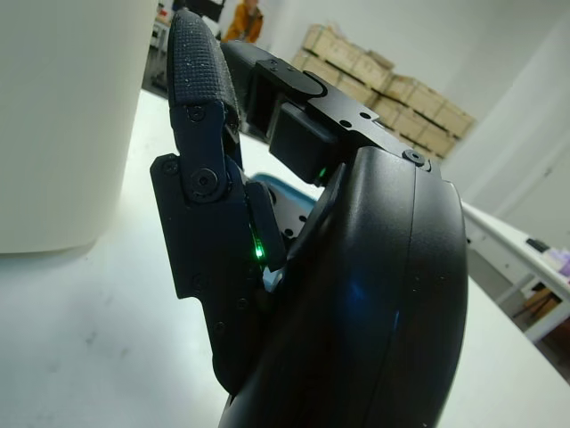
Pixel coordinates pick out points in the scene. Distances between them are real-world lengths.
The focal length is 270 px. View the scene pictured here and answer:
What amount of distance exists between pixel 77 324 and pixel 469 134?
3.466m

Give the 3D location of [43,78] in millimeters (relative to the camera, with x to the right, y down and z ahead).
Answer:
(-96, -54, 108)

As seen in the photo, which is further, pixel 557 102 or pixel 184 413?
pixel 557 102

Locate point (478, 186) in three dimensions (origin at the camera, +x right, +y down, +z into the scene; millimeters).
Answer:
(2269, -250, 2971)

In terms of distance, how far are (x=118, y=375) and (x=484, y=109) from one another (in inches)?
140.96

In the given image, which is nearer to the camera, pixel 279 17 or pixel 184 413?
pixel 184 413

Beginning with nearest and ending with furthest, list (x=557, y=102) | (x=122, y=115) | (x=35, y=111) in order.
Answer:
(x=35, y=111) < (x=122, y=115) < (x=557, y=102)

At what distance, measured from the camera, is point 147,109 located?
441 millimetres

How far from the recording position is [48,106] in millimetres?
115

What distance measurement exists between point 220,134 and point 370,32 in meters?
3.307

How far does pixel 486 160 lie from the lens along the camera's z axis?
112.50 inches

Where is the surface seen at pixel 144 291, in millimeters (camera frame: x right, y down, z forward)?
(-83, 52, 170)

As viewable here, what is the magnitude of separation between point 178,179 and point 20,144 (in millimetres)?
100

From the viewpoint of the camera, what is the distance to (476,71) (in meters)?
2.866

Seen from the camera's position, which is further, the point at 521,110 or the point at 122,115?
the point at 521,110

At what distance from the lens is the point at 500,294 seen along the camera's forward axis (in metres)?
2.432

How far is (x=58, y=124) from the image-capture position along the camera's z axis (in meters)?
0.121

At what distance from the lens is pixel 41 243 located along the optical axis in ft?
0.481

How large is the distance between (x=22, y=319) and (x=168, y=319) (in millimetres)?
69

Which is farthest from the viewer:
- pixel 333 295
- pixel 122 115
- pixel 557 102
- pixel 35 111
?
pixel 557 102

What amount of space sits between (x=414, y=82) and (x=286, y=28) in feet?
4.481

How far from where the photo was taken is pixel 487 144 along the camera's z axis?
9.142ft

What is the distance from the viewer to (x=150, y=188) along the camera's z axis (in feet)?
0.866
